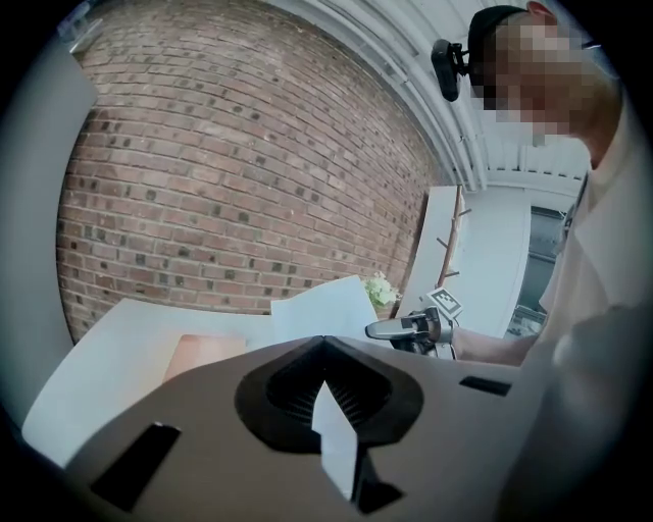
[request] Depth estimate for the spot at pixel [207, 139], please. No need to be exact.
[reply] 39 cm
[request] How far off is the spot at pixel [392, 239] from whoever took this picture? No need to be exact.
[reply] 108 cm
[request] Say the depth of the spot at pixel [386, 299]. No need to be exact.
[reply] 53 cm
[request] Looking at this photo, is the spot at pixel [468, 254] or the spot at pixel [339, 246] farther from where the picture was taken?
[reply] the spot at pixel [468, 254]
